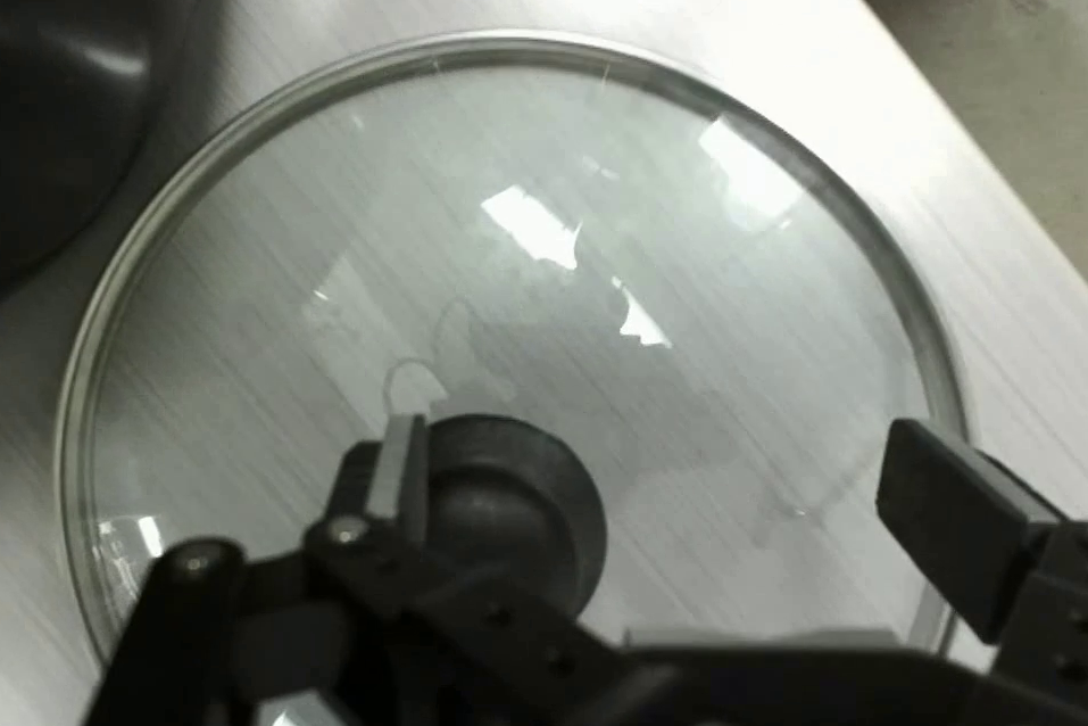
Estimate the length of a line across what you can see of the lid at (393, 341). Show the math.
Physical size ≈ 23.7 cm
Endpoints: (78, 344), (945, 338)
Apparent size = sqrt((945 - 78)^2 + (344 - 338)^2) = 867 px
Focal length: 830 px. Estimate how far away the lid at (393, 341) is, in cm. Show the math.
Depth = focal length * physical size / apparent size = 830 * 23.7 / 867 = 22.7 cm
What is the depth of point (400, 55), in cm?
22.0
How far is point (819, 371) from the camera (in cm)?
22.1
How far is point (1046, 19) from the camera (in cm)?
100.7
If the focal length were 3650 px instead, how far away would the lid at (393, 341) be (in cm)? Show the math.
Depth = focal length * physical size / apparent size = 3650 * 23.7 / 867 = 99.8 cm
